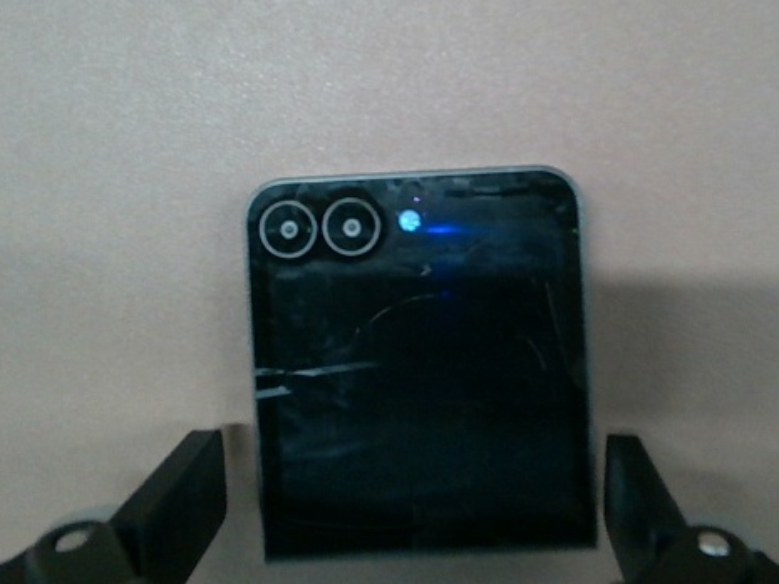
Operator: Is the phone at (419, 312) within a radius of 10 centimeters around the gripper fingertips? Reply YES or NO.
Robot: YES
